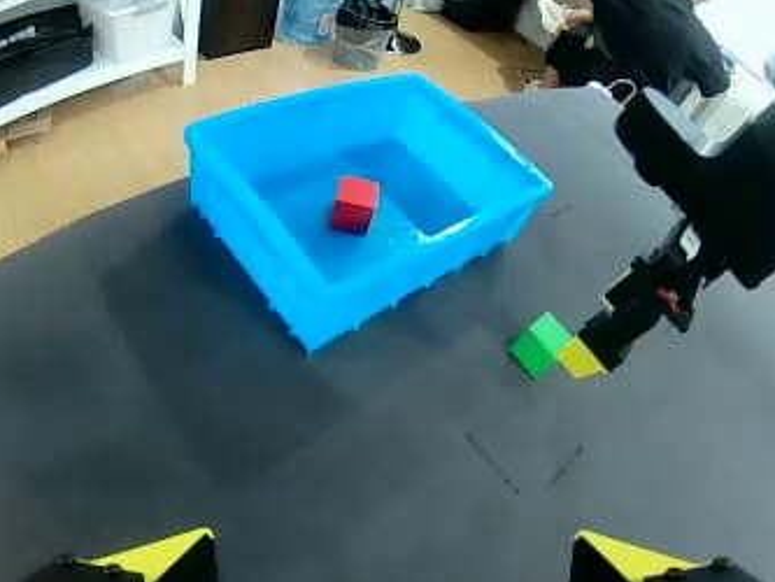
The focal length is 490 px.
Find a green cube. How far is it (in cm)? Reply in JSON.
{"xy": [538, 348], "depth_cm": 33.0}
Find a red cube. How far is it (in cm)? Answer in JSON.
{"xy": [357, 199], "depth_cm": 33.3}
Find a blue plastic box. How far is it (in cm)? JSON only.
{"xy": [459, 192], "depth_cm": 41.6}
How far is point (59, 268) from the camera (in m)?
0.28
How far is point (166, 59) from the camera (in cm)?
135.2
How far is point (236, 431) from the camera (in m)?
0.27
